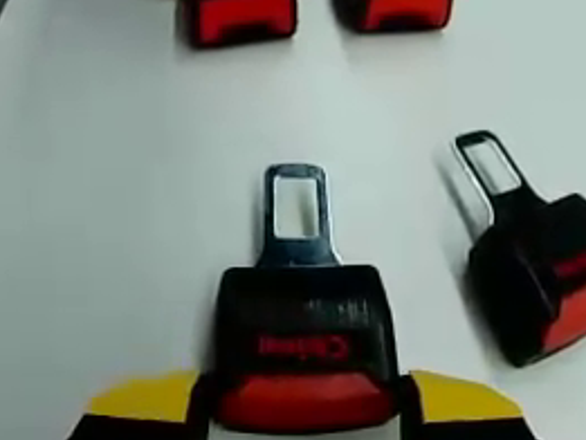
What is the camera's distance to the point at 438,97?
0.688 feet

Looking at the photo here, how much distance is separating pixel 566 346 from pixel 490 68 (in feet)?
0.476

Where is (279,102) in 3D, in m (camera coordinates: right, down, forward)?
(-0.006, -0.052, 0.207)

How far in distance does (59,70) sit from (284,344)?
18.7 centimetres

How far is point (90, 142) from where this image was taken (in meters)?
0.194

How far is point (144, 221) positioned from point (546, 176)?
168 mm

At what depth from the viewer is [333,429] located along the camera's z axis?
11.9 cm

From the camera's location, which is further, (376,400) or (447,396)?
(376,400)

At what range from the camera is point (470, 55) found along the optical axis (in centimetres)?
22.6

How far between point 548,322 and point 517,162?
0.087m

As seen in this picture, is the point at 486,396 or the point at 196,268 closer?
the point at 486,396

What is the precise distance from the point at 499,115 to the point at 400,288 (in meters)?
0.101

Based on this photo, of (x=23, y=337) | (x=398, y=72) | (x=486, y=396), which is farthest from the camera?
(x=398, y=72)

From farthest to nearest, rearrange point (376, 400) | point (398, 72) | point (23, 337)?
point (398, 72) > point (23, 337) > point (376, 400)

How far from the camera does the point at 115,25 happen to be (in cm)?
23.6

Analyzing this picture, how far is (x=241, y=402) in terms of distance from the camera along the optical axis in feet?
0.379

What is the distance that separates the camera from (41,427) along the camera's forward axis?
134 millimetres

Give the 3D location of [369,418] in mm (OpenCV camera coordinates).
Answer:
(20, 53, 117)

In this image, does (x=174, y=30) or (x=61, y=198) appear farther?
(x=174, y=30)

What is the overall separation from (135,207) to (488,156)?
0.146 meters

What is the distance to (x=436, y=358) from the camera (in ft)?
0.493

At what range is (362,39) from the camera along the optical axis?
0.230 metres

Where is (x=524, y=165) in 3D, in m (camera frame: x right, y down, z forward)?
(0.101, -0.021, 0.191)
